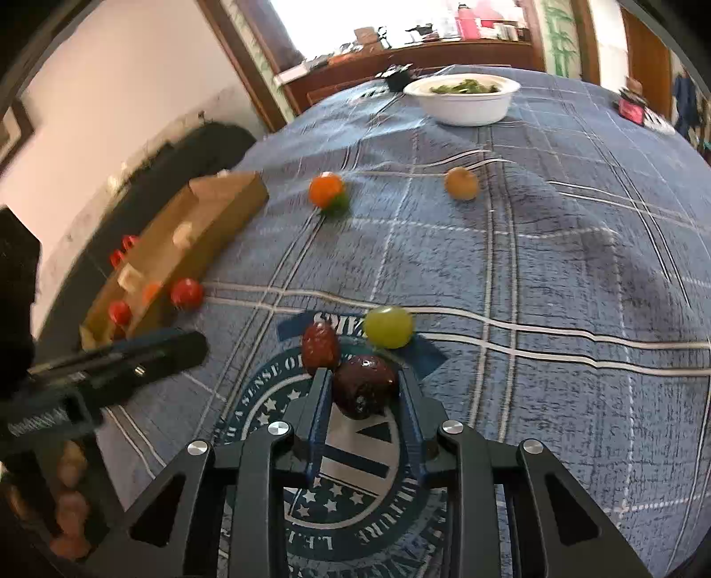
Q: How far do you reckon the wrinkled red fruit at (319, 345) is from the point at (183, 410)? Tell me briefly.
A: Around 12.5 cm, point to point.
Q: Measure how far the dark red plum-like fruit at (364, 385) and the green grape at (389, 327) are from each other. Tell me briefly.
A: Roughly 3.3 cm.
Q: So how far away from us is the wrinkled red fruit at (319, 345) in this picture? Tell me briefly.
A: Its depth is about 14.1 cm.
